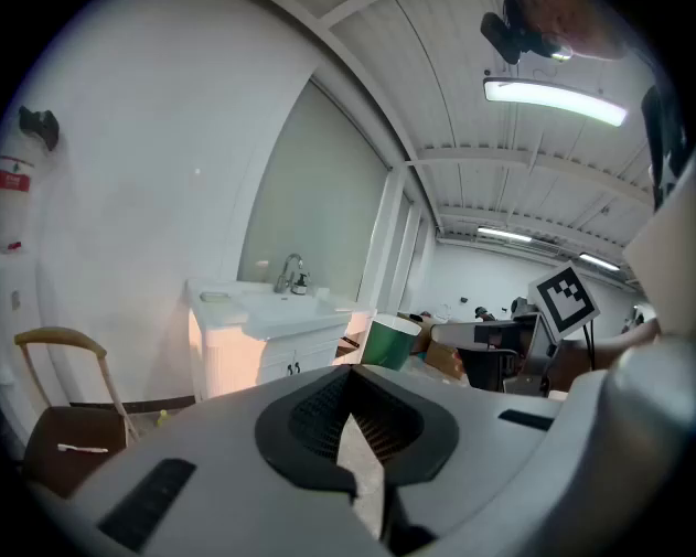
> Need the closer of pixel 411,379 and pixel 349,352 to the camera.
pixel 411,379
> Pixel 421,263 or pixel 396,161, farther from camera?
pixel 421,263
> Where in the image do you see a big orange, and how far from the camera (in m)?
not in frame
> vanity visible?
yes
